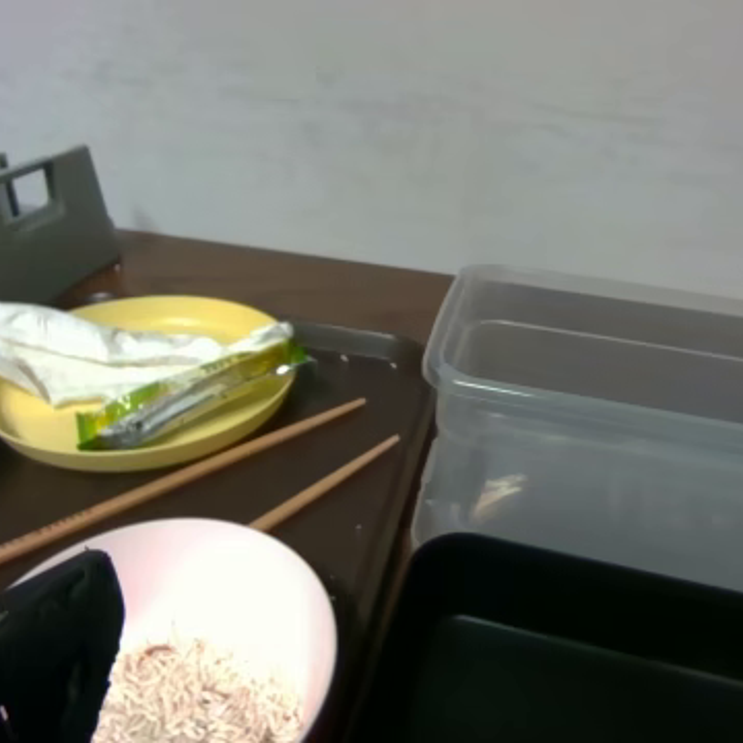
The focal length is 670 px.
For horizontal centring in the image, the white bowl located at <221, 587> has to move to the right.
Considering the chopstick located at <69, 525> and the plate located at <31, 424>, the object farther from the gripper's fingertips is the plate.
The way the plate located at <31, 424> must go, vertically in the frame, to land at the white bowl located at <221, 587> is down.
